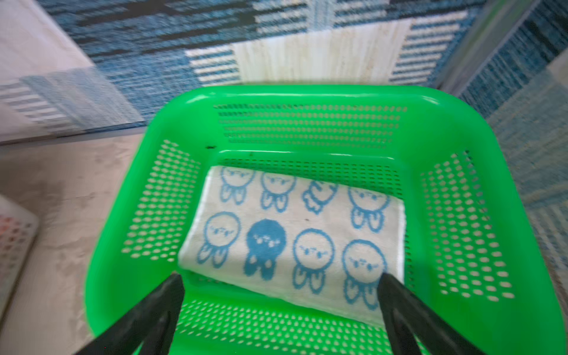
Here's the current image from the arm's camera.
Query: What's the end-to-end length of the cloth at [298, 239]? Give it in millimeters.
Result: 261 mm.
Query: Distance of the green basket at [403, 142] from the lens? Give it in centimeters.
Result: 26.7 cm.
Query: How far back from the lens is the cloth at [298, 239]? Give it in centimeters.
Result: 24.7 cm.
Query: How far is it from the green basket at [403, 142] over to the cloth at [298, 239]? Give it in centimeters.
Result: 18.4 cm.
